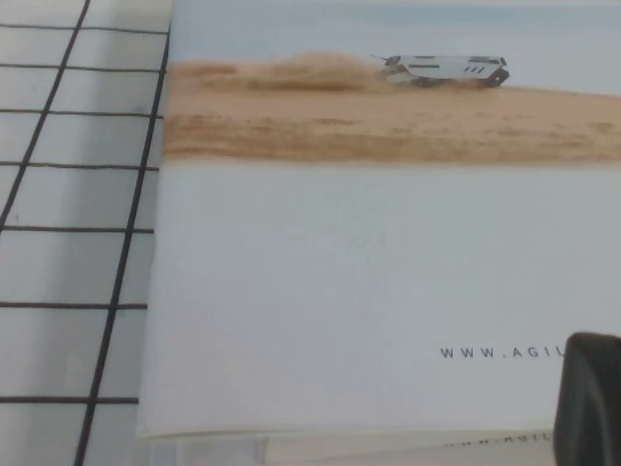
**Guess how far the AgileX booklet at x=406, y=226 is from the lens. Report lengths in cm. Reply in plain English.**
The depth of the AgileX booklet at x=406, y=226 is 25.7 cm.

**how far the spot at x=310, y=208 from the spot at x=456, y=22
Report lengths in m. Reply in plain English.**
Straight-line distance, the spot at x=310, y=208 to the spot at x=456, y=22: 0.154 m.

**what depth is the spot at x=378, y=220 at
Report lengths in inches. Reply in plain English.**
The distance from the camera to the spot at x=378, y=220 is 10.2 in.

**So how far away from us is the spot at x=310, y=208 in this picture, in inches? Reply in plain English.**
From the lens, the spot at x=310, y=208 is about 10.2 in away.

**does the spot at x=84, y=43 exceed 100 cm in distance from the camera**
no

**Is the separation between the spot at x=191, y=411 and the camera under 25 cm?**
yes

